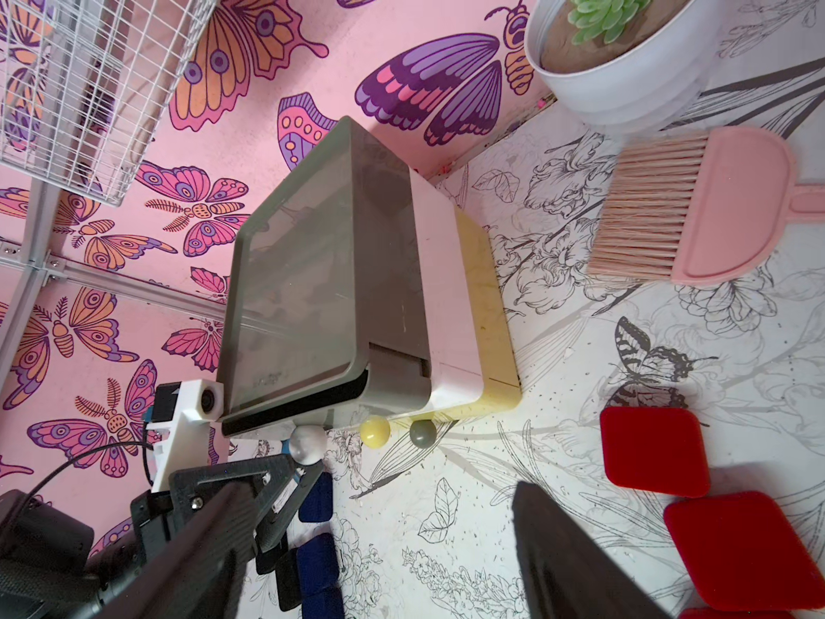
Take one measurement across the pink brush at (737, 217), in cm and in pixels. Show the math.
Physical size: about 11.2 cm
Edge pixels: (737, 127), (737, 276)
Size in the image = 276 - 127 = 149 px
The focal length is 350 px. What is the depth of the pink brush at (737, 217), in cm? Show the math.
Depth = focal length * physical size / size in the image = 350 * 11.2 / 149 = 26.3 cm
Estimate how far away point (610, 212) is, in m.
0.317
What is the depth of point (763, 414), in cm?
22.9
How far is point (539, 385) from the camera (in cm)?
33.2
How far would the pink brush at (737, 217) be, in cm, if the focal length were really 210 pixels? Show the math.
Depth = focal length * physical size / size in the image = 210 * 11.2 / 149 = 15.8 cm
